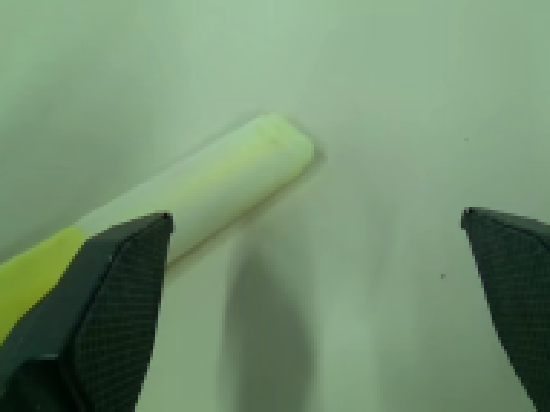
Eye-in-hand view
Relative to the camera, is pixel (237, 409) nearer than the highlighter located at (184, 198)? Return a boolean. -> True
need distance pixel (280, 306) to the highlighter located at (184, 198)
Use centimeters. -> Roughly 4.3 cm.
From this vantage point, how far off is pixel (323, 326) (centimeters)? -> Roughly 11.2 cm.
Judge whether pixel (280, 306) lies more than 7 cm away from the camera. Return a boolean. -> True
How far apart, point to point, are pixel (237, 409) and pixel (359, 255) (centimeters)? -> Roughly 5.3 cm.
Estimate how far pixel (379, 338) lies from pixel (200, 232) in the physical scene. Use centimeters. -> Roughly 5.8 cm.
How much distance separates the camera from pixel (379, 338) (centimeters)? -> Roughly 11.0 cm.
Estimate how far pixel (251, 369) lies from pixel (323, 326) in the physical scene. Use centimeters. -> Roughly 2.2 cm.
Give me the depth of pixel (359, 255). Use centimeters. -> Roughly 12.4 cm.
